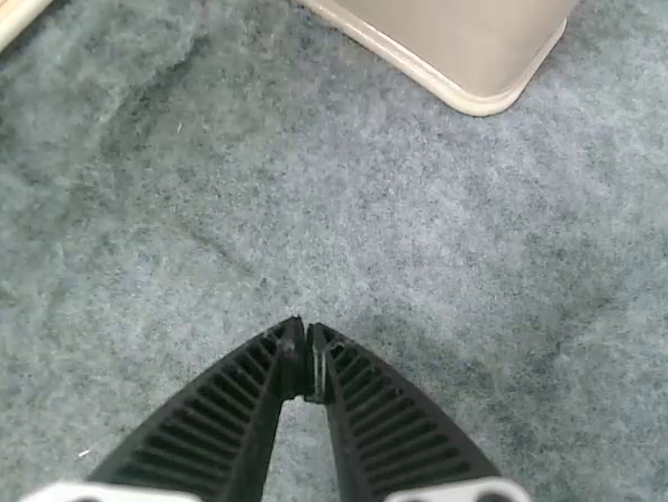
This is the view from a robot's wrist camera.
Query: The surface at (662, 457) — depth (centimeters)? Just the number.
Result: 15.6
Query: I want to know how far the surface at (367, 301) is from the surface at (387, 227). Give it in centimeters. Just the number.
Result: 2.7
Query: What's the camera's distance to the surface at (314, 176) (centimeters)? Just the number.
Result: 17.4
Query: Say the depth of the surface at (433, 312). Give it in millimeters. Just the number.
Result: 164
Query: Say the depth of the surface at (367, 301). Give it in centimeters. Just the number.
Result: 16.3
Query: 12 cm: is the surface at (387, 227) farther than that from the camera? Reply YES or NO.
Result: YES
